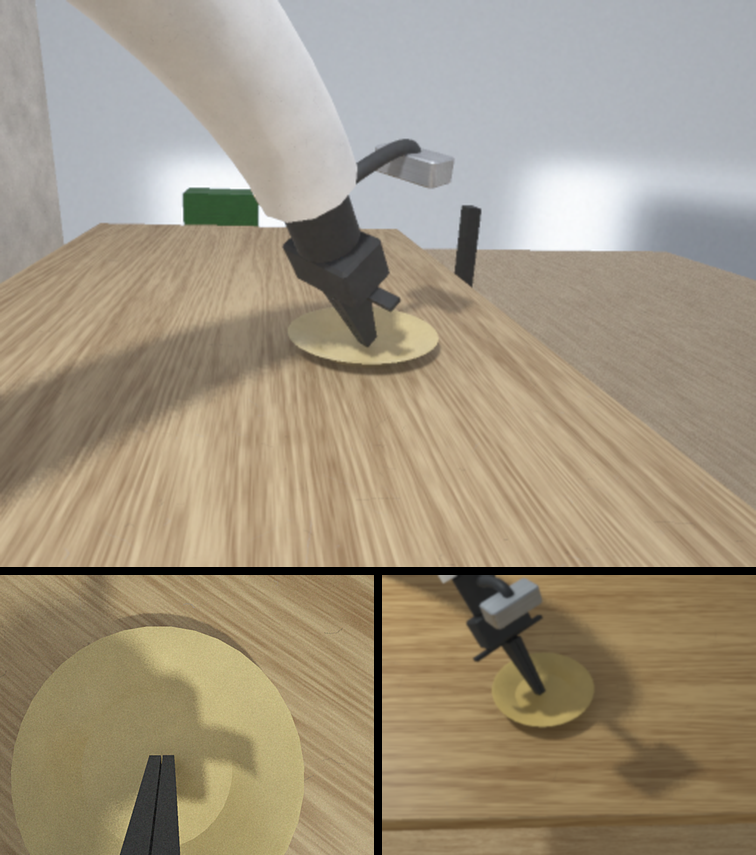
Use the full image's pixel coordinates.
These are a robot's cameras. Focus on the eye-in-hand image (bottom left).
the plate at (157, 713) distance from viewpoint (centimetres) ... 18.0
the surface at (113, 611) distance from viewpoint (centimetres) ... 19.7
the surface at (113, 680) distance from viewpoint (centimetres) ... 18.0
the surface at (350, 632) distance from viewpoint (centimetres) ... 17.5
